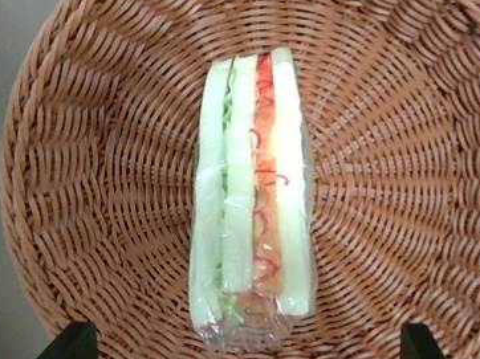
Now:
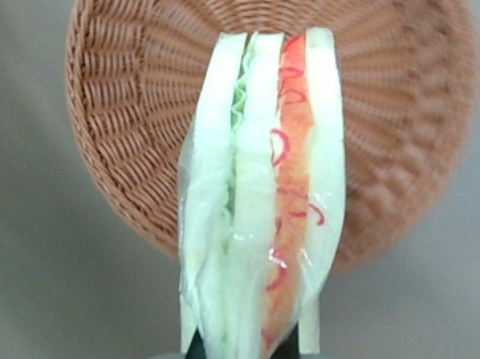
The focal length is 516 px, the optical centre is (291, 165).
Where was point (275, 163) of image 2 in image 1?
moved
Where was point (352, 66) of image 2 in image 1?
[387, 183]
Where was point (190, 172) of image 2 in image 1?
moved
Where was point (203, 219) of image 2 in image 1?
moved
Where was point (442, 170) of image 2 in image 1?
out of view
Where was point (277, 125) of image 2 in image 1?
moved
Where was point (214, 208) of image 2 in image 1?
moved
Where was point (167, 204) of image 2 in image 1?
[120, 321]
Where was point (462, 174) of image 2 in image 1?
hidden
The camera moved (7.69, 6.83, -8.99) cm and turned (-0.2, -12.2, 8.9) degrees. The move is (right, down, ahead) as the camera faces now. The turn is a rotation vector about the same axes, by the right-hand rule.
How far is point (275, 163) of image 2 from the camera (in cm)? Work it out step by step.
In image 1: it moved, so can't triangulate
Estimated depth ≈ 16.2 cm
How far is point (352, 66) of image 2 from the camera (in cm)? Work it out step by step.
In image 1: (387, 183)
Lens distortion: small
Without the rotation = (387, 183) rotated by (0.2, 12.2, -8.9) degrees = (508, 157)
Shift in x = 508 − 352 = 156 px
Pixels from centre = 508 − 291 = 217 px
Depth = (focal length × move right − pixels from centre × move ahead) ÷ shift = (516 × 7.69 − 217 × (-8.99)) ÷ 156 = (3968.04 − (-1950.83)) ÷ 156 = 5918.87 ÷ 156 = 37.9 cm
